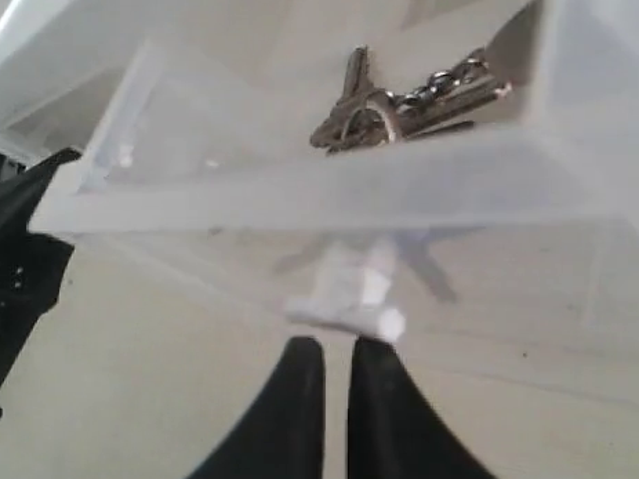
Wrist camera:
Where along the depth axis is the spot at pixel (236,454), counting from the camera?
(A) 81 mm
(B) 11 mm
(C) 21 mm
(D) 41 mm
(A)

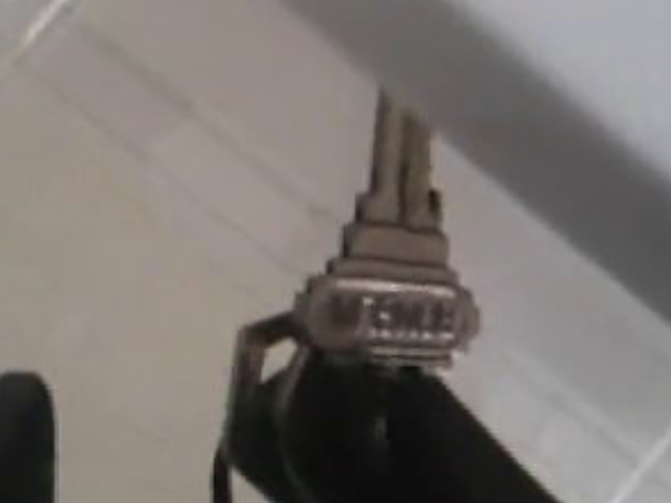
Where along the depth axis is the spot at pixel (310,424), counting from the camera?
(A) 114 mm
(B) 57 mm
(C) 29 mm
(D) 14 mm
(A)

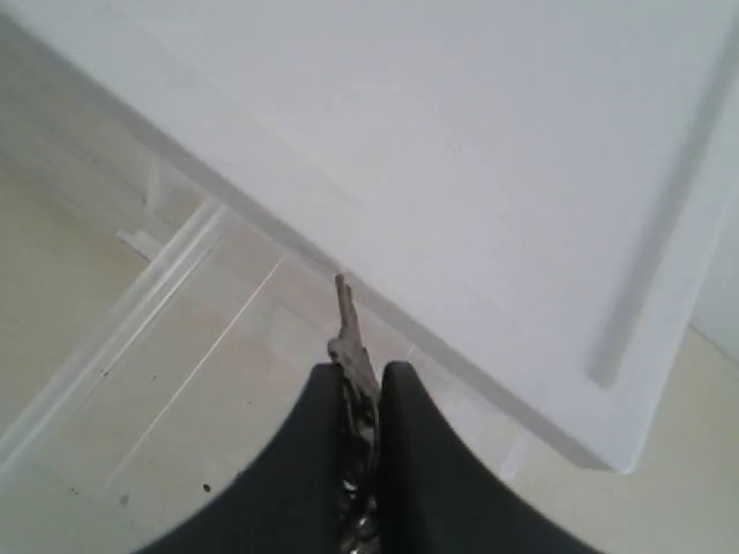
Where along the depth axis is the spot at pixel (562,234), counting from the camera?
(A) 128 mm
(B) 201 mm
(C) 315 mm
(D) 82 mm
(B)

